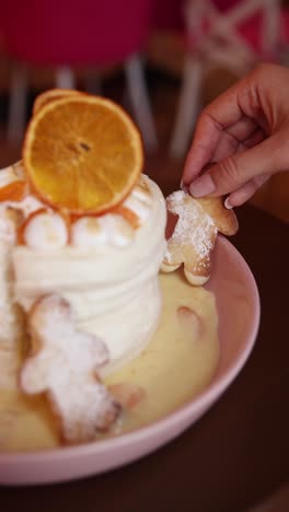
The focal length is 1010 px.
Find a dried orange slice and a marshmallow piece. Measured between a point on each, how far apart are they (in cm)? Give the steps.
Dried orange slice: pixel (82, 154), depth ~ 53.5 cm
Marshmallow piece: pixel (101, 231), depth ~ 52.1 cm
Gap across the image ~ 4.2 cm
Depth gap = 53.5 - 52.1 = 1.4 cm
Total distance = sqrt(gap across the image**2 + depth gap**2) = sqrt(4.2**2 + 1.4**2) = 4.4 cm
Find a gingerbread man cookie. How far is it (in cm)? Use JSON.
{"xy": [68, 371], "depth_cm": 50.0}
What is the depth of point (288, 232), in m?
0.706
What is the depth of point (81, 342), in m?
0.507
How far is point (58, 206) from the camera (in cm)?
52.6
